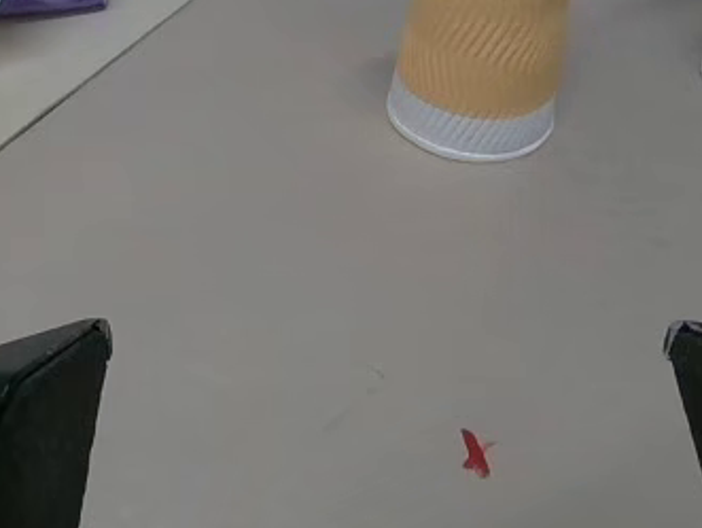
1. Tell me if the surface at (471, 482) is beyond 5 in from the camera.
yep
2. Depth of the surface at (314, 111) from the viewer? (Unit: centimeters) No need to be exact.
About 35 cm.
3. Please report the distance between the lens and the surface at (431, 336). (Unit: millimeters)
It's 272 mm away.
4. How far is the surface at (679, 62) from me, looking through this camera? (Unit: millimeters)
Close to 393 mm.
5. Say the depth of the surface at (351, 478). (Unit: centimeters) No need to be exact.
It's about 23 cm away.
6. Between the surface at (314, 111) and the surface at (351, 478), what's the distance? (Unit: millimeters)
Roughly 172 mm in a straight line.
